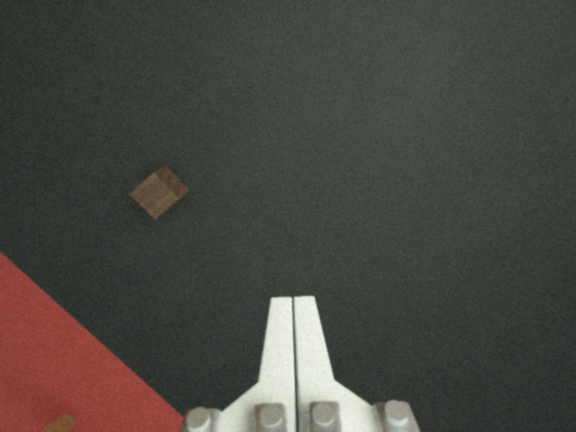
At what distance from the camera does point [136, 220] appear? Somewhere near 13.4 inches.
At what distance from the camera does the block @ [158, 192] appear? Somewhere near 11.6 inches.
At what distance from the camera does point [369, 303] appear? Somewhere near 14.6 inches.
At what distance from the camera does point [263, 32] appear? Somewhere near 11.0 inches.
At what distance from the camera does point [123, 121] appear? Somewhere near 12.0 inches.
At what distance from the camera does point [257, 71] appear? Somewhere near 11.4 inches.
